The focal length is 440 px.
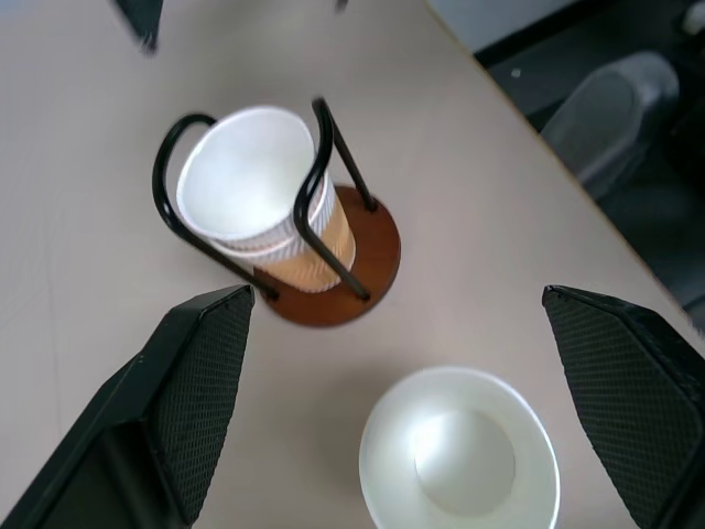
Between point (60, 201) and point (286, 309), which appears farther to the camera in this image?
point (60, 201)

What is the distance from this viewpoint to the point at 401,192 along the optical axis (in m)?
0.313

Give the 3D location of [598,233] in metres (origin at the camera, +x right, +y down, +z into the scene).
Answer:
(0.153, -0.022, 0.269)

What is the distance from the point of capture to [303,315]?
0.292 metres

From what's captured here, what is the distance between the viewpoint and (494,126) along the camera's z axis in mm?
310

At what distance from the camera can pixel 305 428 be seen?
274 millimetres

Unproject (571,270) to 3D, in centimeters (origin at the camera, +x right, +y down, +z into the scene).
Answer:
(13.4, 0.2, 26.5)

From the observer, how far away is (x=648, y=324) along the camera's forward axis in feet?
0.240

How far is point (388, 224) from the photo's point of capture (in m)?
0.297

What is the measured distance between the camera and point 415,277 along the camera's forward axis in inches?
11.41

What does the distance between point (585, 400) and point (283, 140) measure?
188 millimetres

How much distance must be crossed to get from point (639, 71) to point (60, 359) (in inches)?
22.29

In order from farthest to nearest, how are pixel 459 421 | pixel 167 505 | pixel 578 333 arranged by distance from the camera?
1. pixel 459 421
2. pixel 578 333
3. pixel 167 505

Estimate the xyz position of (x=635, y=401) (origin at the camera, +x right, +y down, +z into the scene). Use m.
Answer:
(0.046, 0.022, 0.071)

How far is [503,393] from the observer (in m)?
0.182

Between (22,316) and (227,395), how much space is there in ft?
1.269

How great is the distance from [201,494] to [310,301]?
0.723ft

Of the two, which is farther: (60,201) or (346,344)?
(60,201)

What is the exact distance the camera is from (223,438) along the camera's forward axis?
84 millimetres

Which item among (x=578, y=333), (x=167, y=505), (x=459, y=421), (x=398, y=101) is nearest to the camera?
(x=167, y=505)

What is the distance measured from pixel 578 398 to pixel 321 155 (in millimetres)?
130

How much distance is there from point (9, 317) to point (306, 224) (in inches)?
13.53

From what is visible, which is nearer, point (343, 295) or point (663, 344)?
point (663, 344)
